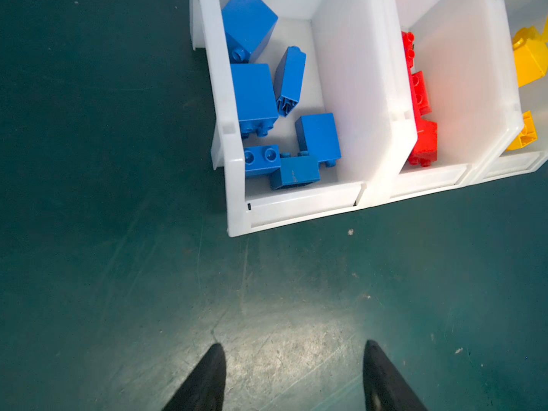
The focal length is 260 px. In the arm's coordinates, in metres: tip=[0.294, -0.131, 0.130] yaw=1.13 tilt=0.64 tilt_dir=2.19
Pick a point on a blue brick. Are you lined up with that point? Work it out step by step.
Blue brick: at (291, 67)
Going straight down, the gripper lands at: (239, 278)
Error right in the image ~ 0.034 m
Error up in the image ~ 0.155 m
Image right, in the arm's axes = (cos(yaw), sin(yaw)) = (cos(1.13), sin(1.13)) = (0.427, 0.904)
Image up, in the arm's axes = (-sin(yaw), cos(yaw)) = (-0.904, 0.427)
Move = error right * image right + error up * image up = 0.034 * (0.427, 0.904) + 0.155 * (-0.904, 0.427) = (-0.126, 0.097) m
Target = tip + move = (0.294, -0.131) + (-0.126, 0.097) = (0.168, -0.034) m
Length of the move = sqrt((-0.126)**2 + 0.097**2) = 0.159 m
Lined up (within 0.02 m)? 0.159 >= 0.02, so no
